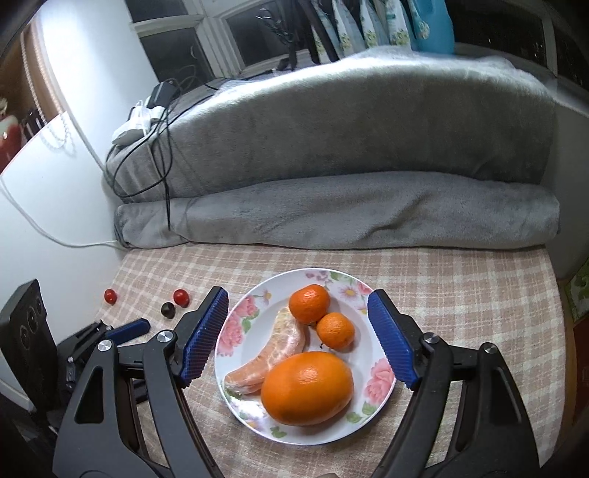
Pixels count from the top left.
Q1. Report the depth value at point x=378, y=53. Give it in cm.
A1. Roughly 20.3 centimetres.

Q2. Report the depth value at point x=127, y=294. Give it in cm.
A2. Roughly 35.4 centimetres.

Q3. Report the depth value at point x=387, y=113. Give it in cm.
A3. Roughly 19.9 centimetres.

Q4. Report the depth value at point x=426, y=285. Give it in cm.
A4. Roughly 22.0 centimetres.

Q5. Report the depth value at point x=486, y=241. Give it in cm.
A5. Roughly 20.0 centimetres.

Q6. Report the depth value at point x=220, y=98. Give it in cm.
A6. Roughly 25.2 centimetres.

